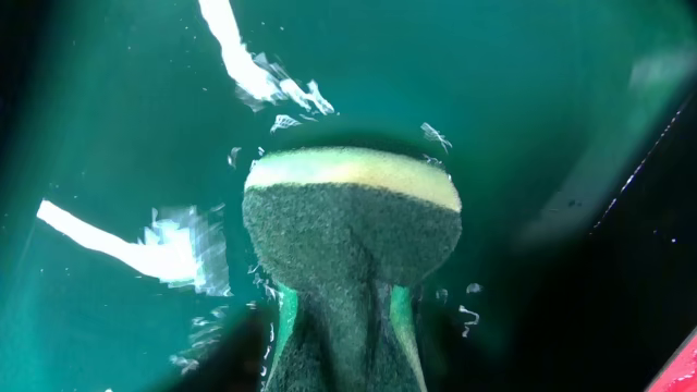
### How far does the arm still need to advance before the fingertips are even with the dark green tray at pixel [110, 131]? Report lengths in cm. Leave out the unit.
3.5

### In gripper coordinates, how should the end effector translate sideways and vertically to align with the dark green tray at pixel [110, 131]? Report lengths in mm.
73 left / 43 up

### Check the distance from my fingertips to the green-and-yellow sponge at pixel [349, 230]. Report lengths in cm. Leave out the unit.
2.9

